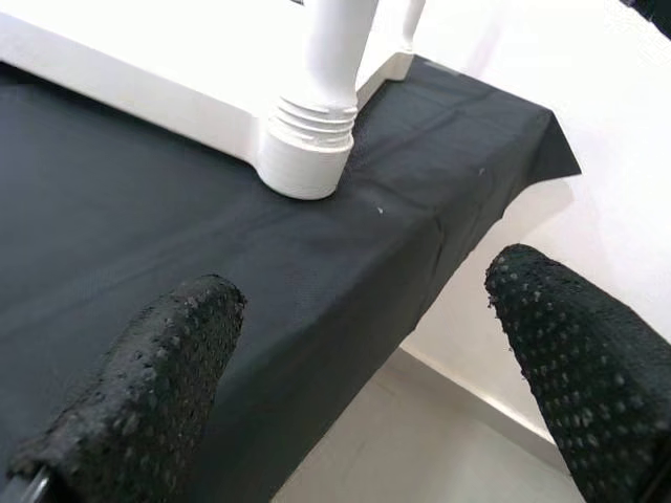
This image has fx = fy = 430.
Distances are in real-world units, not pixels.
Point (275, 177) from point (242, 236), distance?

about 1.9 inches

Depth of point (167, 375) from the viewer?

about 2.5 inches

In terms of distance from the camera, does point (381, 277) exceed point (365, 178)? Answer yes or no.

no

In terms of depth, which comes first from the camera: point (275, 177) or point (74, 240)?

point (74, 240)

what is distance between point (365, 178) and point (381, 277)

about 3.8 inches

distance camera point (17, 208)

about 8.9 inches

Distance of point (242, 236) from the lens?

about 9.8 inches

